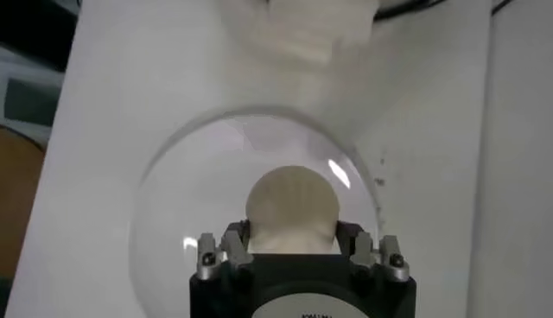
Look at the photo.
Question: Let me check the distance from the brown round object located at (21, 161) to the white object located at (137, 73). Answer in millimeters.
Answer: 1006 mm

